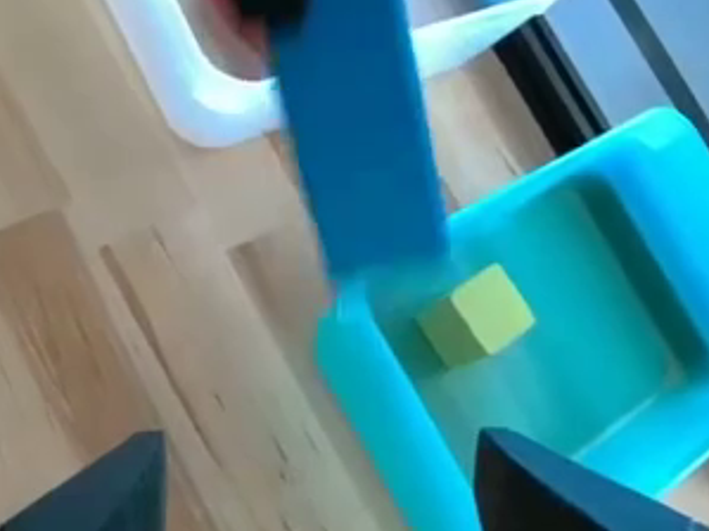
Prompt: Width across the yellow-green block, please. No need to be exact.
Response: 3 centimeters

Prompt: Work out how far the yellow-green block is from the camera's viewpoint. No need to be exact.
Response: 31 centimeters

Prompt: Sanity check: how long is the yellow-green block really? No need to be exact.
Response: 4 centimeters

